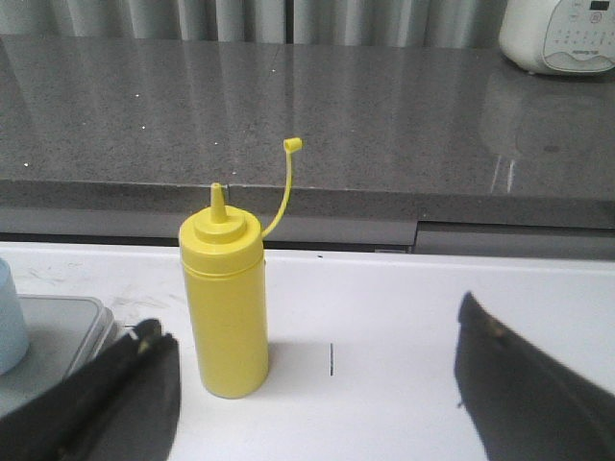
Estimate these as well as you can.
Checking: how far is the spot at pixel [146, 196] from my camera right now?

0.549 m

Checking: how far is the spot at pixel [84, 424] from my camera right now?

0.073 m

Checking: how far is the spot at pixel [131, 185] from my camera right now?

0.542 m

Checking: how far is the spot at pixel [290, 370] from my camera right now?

0.446 m

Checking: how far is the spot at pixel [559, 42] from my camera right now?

0.804 m

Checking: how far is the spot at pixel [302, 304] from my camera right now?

0.517 m

